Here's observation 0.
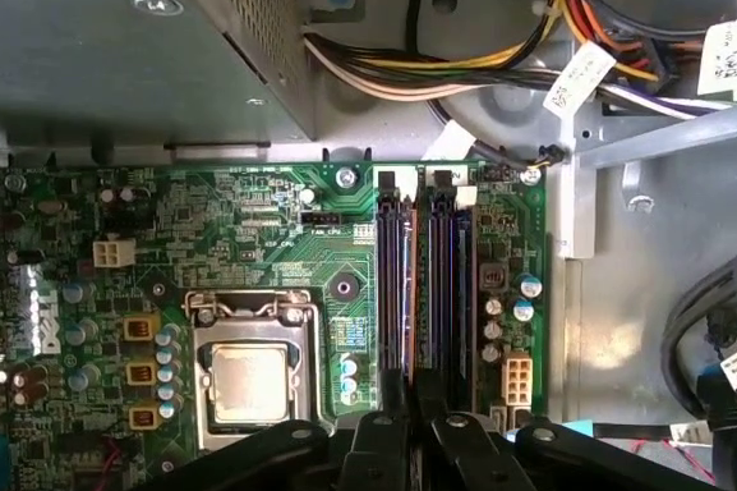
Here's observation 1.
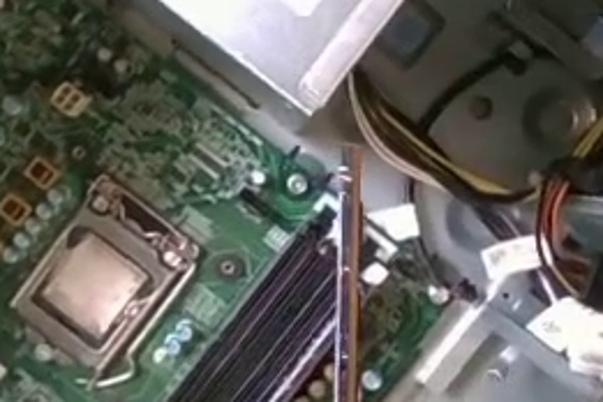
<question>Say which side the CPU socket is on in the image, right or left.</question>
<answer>Left.</answer>
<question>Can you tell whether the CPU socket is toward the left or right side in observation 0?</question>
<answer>Left.</answer>
